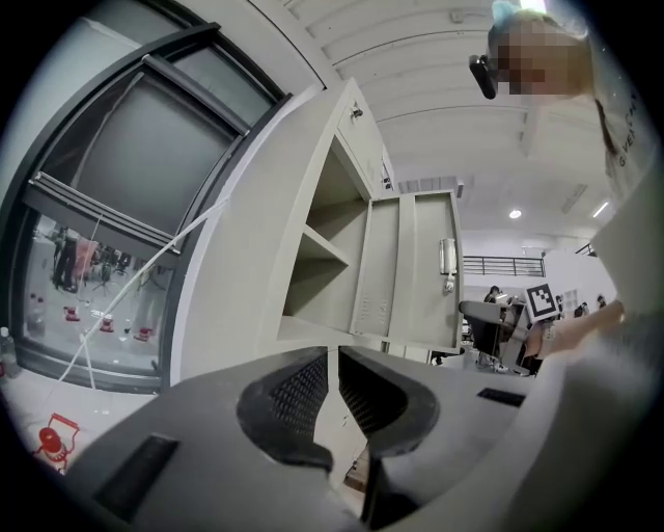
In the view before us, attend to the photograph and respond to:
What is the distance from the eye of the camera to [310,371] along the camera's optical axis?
8.2 centimetres

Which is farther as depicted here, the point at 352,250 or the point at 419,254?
the point at 352,250

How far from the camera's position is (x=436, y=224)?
1.228 ft

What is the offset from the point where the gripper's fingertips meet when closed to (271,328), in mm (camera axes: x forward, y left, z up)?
(75, 87, -27)

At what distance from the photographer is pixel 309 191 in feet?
0.79

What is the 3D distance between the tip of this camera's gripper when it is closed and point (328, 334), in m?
0.23

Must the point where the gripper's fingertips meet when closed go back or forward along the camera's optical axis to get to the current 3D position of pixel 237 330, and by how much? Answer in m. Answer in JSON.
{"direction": "forward", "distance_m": 0.083}

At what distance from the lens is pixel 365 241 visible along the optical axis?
470 mm

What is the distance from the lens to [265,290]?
186mm

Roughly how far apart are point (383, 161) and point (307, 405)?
33.51 inches

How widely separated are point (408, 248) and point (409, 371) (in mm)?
387

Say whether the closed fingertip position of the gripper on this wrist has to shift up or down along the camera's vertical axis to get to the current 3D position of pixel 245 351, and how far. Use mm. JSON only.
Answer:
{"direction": "down", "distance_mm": 56}

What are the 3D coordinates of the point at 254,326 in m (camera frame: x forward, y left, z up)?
(0.175, 0.097, -0.075)

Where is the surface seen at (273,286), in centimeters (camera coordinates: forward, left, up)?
(18.9, 7.5, -2.6)

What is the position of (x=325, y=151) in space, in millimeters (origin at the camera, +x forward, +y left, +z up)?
(272, 15, 228)

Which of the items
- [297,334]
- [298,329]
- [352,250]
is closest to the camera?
[297,334]

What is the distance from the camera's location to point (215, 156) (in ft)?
2.36

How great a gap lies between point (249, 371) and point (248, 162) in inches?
29.40

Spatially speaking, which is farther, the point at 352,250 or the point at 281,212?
the point at 352,250

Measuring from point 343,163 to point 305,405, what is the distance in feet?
1.54

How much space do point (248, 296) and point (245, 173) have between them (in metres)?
0.52

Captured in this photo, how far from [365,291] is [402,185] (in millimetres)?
5287

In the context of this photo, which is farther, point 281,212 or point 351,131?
point 351,131

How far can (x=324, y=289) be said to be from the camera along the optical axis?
499 mm

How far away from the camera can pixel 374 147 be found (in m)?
0.54

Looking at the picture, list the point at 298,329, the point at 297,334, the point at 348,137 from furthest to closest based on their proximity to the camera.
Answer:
the point at 348,137
the point at 298,329
the point at 297,334

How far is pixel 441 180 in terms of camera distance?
4.10 metres
